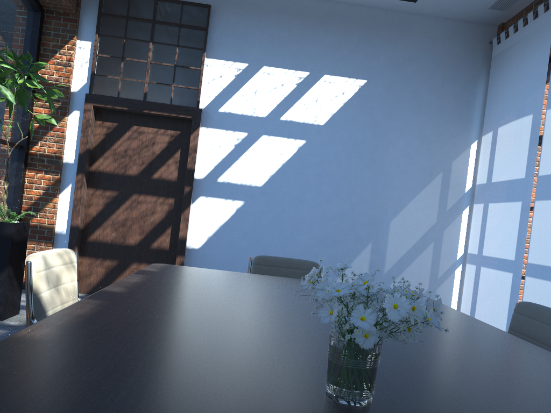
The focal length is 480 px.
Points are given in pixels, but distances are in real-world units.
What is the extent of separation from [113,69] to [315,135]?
8.50ft

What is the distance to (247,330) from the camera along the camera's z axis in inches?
63.3

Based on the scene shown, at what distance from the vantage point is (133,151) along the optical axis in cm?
591

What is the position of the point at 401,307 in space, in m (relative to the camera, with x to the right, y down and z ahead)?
(0.25, 0.16, 0.94)

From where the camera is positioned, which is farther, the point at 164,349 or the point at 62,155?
the point at 62,155

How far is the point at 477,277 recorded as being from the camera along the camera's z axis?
5.72 metres

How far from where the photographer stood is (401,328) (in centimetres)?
96

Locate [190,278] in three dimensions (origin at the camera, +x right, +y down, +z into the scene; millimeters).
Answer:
(-472, 297, 2655)

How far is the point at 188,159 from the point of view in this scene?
5.82m

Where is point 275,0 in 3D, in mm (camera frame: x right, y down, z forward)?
(3, -2803, 5930)

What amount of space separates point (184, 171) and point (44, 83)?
1948mm

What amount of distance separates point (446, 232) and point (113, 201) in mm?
4219

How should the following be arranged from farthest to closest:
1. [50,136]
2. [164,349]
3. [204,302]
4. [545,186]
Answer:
[50,136] → [545,186] → [204,302] → [164,349]

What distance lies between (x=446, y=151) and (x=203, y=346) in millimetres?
5463

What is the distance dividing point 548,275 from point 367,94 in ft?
9.81

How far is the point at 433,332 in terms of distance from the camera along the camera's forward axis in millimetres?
1967

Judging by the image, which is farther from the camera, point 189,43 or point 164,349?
point 189,43

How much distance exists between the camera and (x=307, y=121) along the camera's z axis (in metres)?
5.98

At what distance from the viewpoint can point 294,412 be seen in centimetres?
96

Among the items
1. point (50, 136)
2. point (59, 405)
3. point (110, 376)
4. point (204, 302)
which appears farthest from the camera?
point (50, 136)

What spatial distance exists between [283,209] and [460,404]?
4909mm

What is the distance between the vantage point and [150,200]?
19.5ft

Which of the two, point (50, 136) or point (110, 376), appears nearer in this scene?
point (110, 376)
